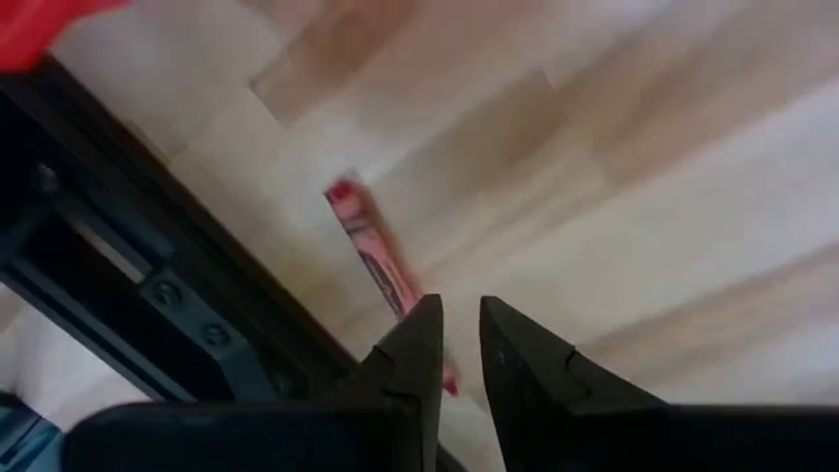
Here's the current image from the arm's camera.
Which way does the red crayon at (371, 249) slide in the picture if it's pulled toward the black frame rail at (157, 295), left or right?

Left

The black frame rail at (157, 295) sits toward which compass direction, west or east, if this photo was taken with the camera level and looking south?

East

